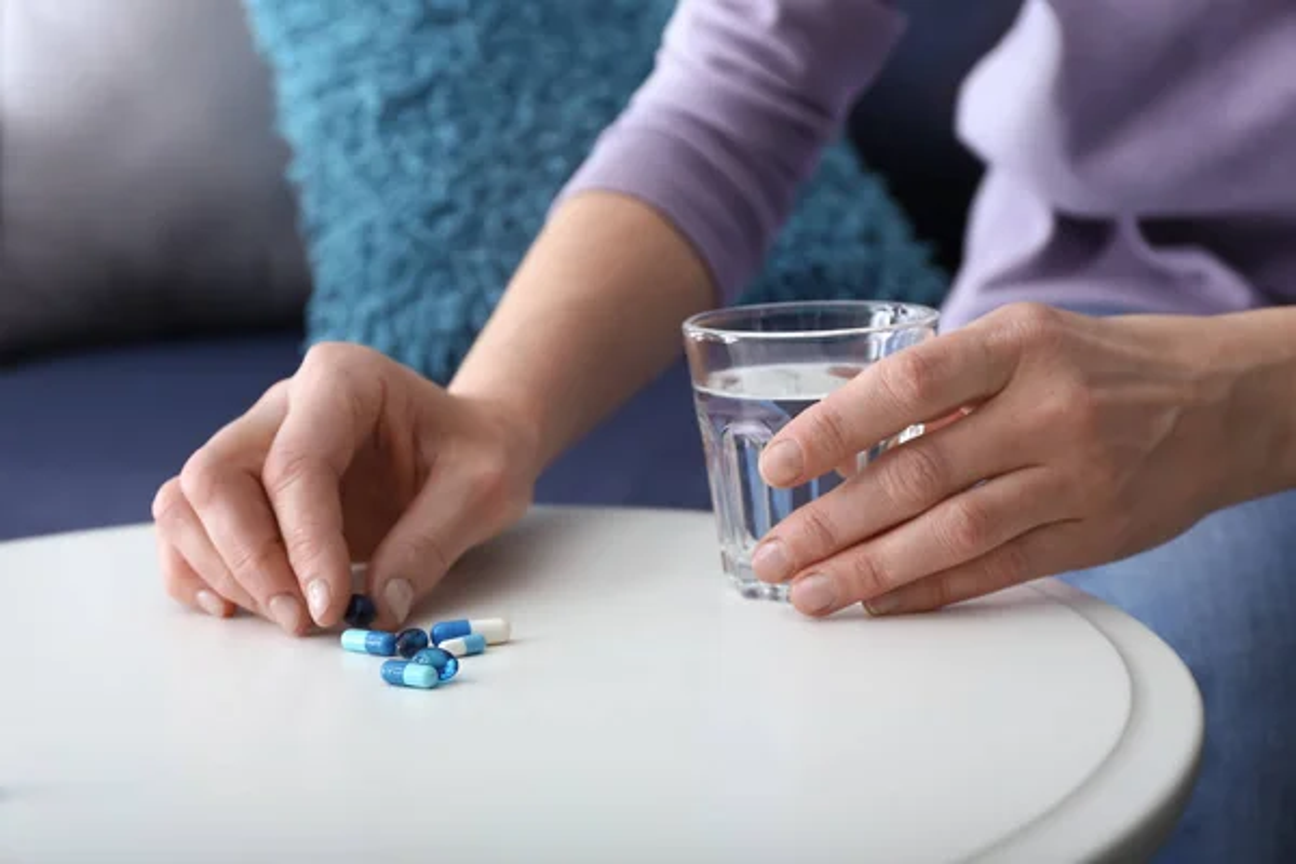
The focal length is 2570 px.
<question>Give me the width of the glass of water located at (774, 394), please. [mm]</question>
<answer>82 millimeters.</answer>
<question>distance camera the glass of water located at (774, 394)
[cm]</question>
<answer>74.4 centimeters.</answer>
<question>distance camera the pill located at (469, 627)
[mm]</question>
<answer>729 millimeters.</answer>
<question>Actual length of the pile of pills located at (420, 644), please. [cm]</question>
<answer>4.5 centimeters.</answer>
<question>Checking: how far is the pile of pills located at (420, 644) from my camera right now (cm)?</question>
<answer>72.3 centimeters.</answer>
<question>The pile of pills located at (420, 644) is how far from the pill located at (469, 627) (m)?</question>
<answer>0.015 meters.</answer>
